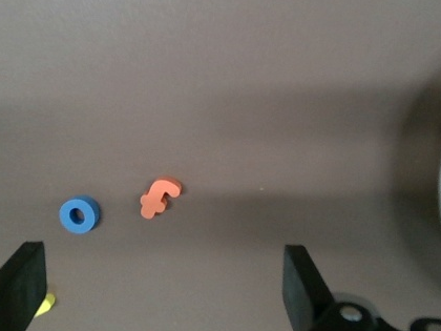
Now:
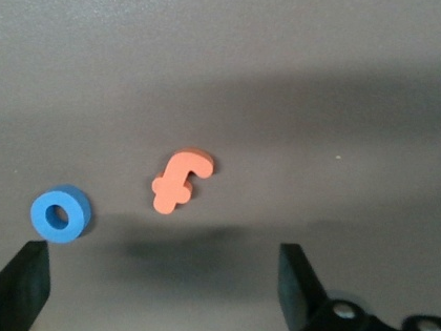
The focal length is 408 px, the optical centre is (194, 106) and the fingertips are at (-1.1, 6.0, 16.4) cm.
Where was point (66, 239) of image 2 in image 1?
[82, 231]
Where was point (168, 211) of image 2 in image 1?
[150, 217]
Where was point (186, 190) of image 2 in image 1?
[162, 204]
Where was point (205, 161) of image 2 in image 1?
[175, 186]
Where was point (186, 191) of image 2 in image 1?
[162, 205]
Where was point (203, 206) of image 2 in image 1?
[174, 215]
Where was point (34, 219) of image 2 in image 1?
[61, 216]
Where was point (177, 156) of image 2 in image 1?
[157, 182]
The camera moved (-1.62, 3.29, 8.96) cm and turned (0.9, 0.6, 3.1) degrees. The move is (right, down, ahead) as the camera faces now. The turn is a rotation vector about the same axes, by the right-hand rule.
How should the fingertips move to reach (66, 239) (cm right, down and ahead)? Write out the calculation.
Match in image 1: (82, 231)
Lens distortion: small
With the camera's turn undone = (82, 231) rotated by (-0.9, -0.6, -3.1) degrees = (84, 244)
Shift in x = 84 − 66 = 18 px
Pixels from centre = 84 − 194 = -110 px
Depth = (focal length × move right − pixels from centre × move ahead) / shift = (408 × (-1.62) − (-110) × 8.96) / 18 = (-660.96 − (-985.6)) / 18 = 324.64 / 18 = 18.0 cm
Right of the camera = (x − centre x) × depth / focal length = (66 − 194) × 18.0 / 408 = -5.6 cm
Down from the camera = (y − centre y) × depth / focal length = (239 − 106) × 18.0 / 408 = 5.9 cm
From the fingertips = (right, down, depth) − fingertips = (-5.6, 5.9, 18.0) − (-1.1, 6.0, 16.4) = (-4.5, -0.1, 1.6) cm
Between the fingers? no
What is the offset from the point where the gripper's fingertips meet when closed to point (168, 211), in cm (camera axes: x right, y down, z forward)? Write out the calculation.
Match in image 1: (150, 217)
Lens distortion: small
With the camera's turn undone = (150, 217) rotated by (-0.9, -0.6, -3.1) degrees = (152, 226)
Shift in x = 152 − 168 = -16 px
Pixels from centre = 152 − 194 = -42 px
Depth = (focal length × move right − pixels from centre × move ahead) / shift = (408 × (-1.62) − (-42) × 8.96) / (-16) = (-660.96 − (-376.32)) / (-16) = -284.64 / (-16) = 17.8 cm
Right of the camera = (x − centre x) × depth / focal length = (168 − 194) × 17.8 / 408 = -1.1 cm
Down from the camera = (y − centre y) × depth / focal length = (211 − 106) × 17.8 / 408 = 4.6 cm
From the fingertips = (right, down, depth) − fingertips = (-1.1, 4.6, 17.8) − (-1.1, 6.0, 16.4) = (0.0, -1.4, 1.4) cm
Between the fingers? no
